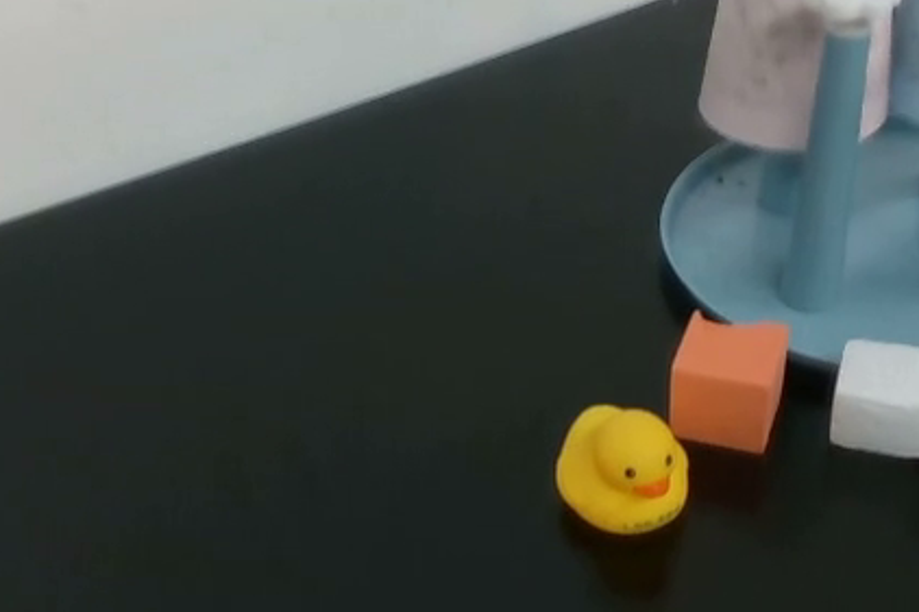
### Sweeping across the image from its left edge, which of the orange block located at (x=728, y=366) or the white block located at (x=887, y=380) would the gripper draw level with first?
The orange block

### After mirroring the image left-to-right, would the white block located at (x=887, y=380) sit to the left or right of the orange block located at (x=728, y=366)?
Left

